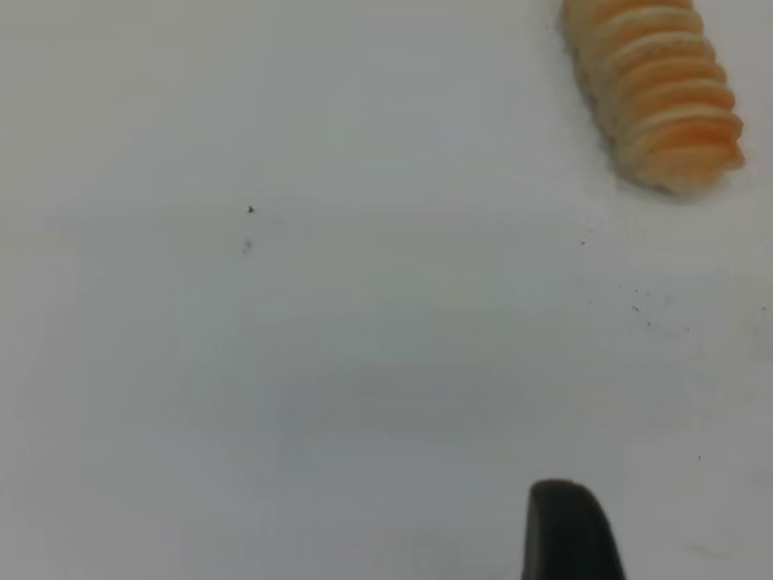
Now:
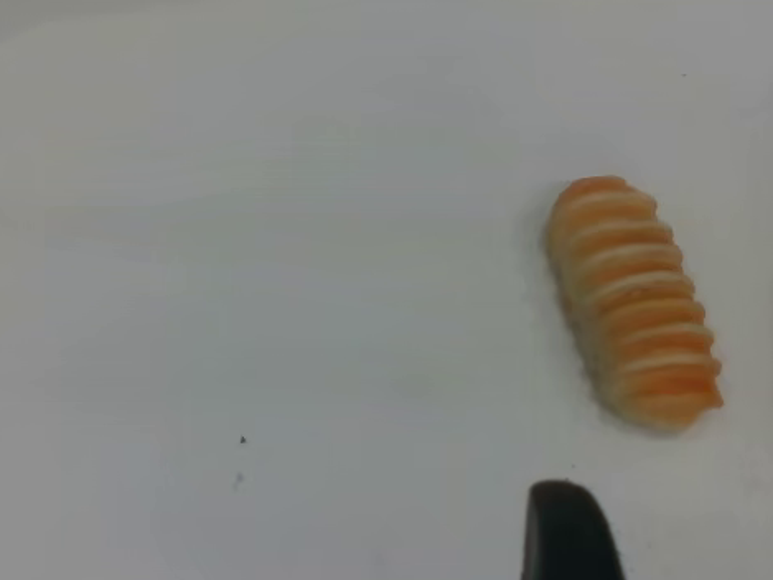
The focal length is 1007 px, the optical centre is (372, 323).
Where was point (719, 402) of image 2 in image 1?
[741, 160]
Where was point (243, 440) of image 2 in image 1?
[251, 212]
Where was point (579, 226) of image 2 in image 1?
out of view
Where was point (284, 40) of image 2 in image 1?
out of view
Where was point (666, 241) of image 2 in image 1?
[686, 6]
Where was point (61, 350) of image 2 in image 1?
[64, 129]
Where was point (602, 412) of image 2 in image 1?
[619, 182]
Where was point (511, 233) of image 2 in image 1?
[525, 16]
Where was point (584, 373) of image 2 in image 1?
[600, 145]
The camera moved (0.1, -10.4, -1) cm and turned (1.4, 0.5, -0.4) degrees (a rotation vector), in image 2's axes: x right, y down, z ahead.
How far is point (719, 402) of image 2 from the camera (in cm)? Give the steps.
Same point in image 1: (741, 160)
Lens distortion: small
Corrected for the turn = (741, 160) rotated by (-1.4, -0.5, 0.4) degrees = (731, 188)
Shift in y = 188 - 402 = -214 px
Pixels from centre = 188 - 323 = -135 px
Depth = (focal length * move down - pixels from centre * move ahead) / shift = (1007 * (-10.4) - (-135) * (-1)) / (-214) = (-10472.8 - 135) / (-214) = -10607.8 / (-214) = 49.6 cm
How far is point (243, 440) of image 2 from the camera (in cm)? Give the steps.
Same point in image 1: (251, 212)
Lens distortion: small
Corrected for the turn = (251, 212) rotated by (-1.4, -0.5, 0.4) degrees = (243, 236)
Shift in y = 236 - 440 = -204 px
Pixels from centre = 236 - 323 = -87 px
Depth = (focal length * move down - pixels from centre * move ahead) / shift = (1007 * (-10.4) - (-87) * (-1)) / (-204) = (-10472.8 - 87) / (-204) = -10559.8 / (-204) = 51.8 cm
